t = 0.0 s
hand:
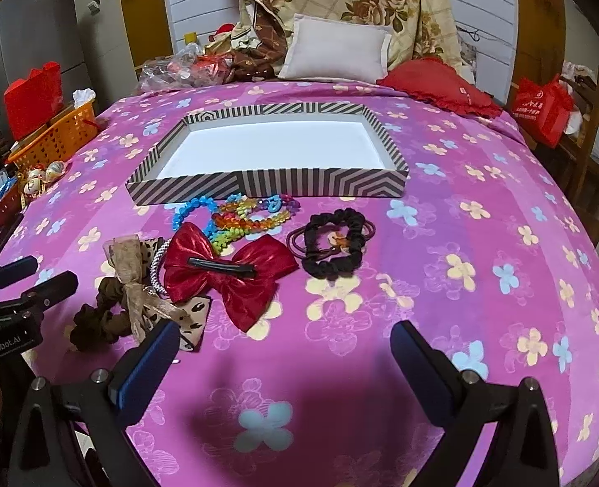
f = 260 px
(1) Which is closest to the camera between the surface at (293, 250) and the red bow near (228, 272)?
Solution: The red bow near (228, 272)
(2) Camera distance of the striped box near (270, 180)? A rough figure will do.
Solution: 25 cm
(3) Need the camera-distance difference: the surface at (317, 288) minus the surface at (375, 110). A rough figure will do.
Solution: -28 cm
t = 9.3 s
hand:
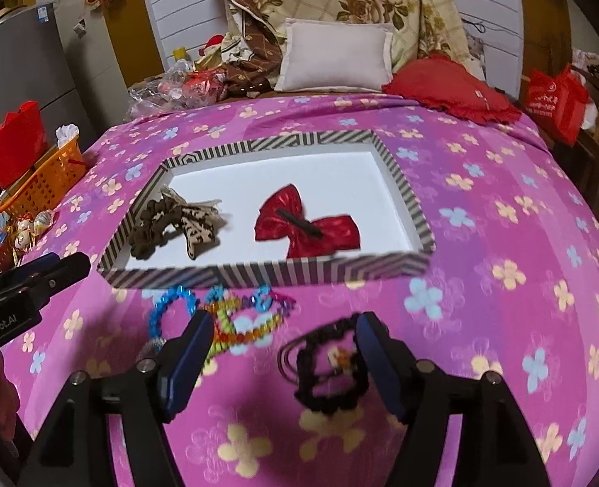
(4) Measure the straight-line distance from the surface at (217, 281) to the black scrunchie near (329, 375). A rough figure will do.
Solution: 12 cm
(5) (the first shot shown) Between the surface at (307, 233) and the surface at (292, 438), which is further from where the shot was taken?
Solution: The surface at (307, 233)
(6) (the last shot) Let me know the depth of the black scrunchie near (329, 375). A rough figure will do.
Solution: 16 cm
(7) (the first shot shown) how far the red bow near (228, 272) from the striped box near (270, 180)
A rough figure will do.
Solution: 11 cm
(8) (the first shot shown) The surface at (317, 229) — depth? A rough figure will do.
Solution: 21 cm
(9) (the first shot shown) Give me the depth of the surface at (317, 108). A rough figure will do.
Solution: 39 cm
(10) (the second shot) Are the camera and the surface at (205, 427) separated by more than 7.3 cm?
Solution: Yes
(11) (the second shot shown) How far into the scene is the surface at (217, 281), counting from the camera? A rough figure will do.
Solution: 21 cm
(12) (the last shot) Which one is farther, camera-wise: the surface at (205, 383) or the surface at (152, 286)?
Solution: The surface at (152, 286)
